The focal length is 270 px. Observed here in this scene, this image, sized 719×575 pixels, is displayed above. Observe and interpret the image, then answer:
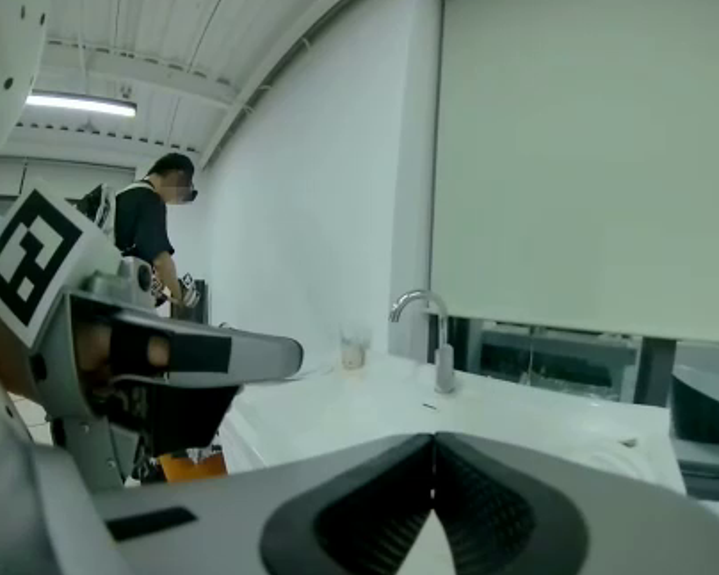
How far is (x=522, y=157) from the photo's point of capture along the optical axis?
2.261 feet

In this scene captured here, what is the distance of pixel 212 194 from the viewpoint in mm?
3244

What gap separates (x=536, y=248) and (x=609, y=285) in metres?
0.23

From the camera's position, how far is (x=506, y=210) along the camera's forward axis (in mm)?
733

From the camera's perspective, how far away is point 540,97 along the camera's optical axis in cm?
63.1

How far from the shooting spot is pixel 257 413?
613 millimetres

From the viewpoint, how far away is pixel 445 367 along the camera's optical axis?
0.57 m

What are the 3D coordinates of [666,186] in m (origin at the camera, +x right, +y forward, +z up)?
(0.735, 0.369, 0.278)

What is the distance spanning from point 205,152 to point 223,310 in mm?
2415

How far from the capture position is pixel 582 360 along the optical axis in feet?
3.09

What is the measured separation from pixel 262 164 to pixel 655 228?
2192 millimetres

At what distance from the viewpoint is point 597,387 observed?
0.86 metres

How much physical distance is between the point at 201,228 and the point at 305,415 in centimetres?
377.0

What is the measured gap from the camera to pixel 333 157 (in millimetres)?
1171

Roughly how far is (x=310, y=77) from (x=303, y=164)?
0.66 m

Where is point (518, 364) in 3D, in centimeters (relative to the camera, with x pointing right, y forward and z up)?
(80.5, 118.6, -40.3)

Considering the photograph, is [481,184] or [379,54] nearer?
[481,184]

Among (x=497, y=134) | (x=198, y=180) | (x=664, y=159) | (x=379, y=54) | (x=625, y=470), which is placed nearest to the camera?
(x=625, y=470)

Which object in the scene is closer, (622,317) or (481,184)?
(622,317)

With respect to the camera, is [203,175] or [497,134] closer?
[497,134]

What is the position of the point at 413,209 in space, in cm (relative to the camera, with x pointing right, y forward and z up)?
(18.4, 92.6, 28.0)

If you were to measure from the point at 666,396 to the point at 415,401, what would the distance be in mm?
699

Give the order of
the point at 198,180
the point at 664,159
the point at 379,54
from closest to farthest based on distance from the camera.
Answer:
1. the point at 664,159
2. the point at 379,54
3. the point at 198,180
